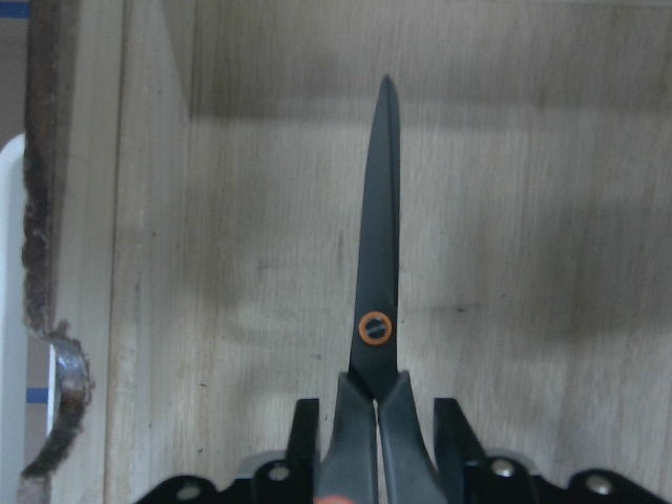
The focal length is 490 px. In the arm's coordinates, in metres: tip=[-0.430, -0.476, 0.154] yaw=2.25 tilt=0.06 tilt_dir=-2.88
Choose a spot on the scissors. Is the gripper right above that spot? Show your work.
Scissors: at (375, 252)
Going straight down, the gripper lands at: (376, 428)
Gap right in the picture ≈ -0.001 m
Gap up in the picture ≈ 0.058 m
Picture right, in the arm's axes = (cos(yaw), sin(yaw)) = (cos(2.25), sin(2.25)) = (-0.628, 0.778)
Picture up, in the arm's axes = (-sin(yaw), cos(yaw)) = (-0.778, -0.628)
Move = gap right × picture right + gap up × picture up = -0.001 × (-0.628, 0.778) + 0.058 × (-0.778, -0.628) = (-0.044, -0.037) m
Target = tip + move = (-0.430, -0.476) + (-0.044, -0.037) = (-0.474, -0.513) m
Distance to move = √((-0.044)² + (-0.037)²) = 0.057 m
Lined up (within 0.02 m)? 0.057 ≥ 0.02, so no
